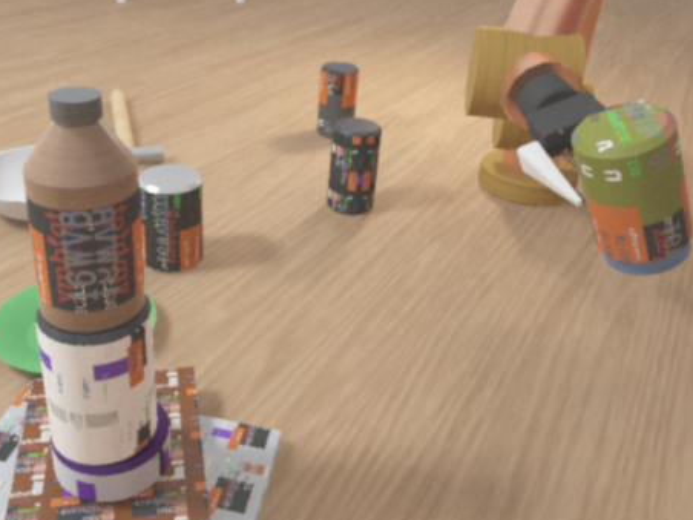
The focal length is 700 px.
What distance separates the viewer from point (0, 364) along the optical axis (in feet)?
2.118

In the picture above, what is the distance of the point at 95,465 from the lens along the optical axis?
474mm

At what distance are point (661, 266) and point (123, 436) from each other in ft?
1.543

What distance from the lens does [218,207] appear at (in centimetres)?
95.8

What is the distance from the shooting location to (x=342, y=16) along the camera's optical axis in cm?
211.8

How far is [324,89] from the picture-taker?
1.177 m

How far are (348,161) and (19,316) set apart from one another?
452 mm

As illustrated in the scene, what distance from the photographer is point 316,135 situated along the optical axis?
4.018 feet

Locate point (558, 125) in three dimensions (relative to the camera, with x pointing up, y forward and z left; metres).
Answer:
(0.139, 0.729, -0.214)

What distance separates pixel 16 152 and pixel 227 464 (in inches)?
24.31

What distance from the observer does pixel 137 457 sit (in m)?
0.490

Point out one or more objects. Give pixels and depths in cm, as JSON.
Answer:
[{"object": "can", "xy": [100, 388], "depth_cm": 44.2}, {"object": "bottle", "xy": [85, 217], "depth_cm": 38.7}]

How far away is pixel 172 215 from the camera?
30.04 inches

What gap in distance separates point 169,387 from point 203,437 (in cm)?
5.6

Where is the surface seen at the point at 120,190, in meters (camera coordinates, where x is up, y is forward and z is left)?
(0.040, 0.394, 0.131)
